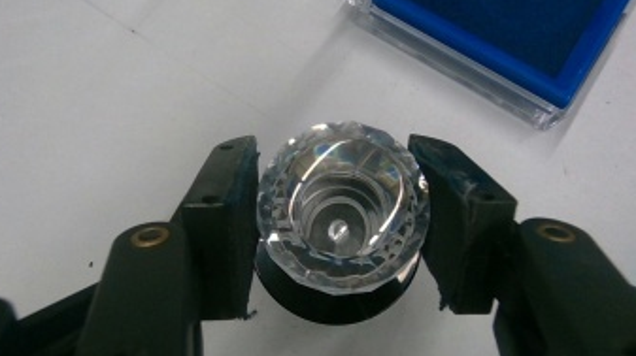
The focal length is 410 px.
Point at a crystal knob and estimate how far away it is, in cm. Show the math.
Position in the image: (342, 189)
Edge pixels: (342, 123), (342, 294)
Size in the image = 294 - 123 = 171 px
Actual size ~ 4.0 cm
Distance = focal length * actual size / size in the image = 410 * 4.0 / 171 = 9.6 cm
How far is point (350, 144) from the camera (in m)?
0.098
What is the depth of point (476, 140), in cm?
15.4
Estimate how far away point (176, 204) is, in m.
0.150
